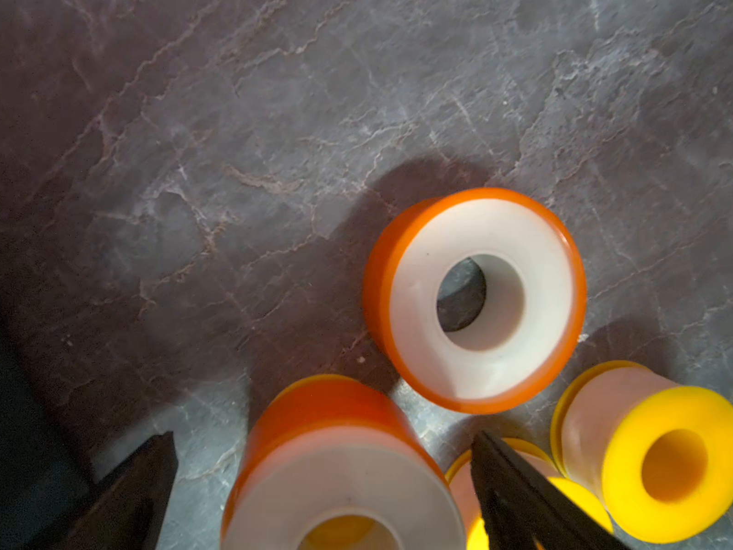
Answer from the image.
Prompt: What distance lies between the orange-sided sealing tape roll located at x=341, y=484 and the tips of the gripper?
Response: approximately 1.5cm

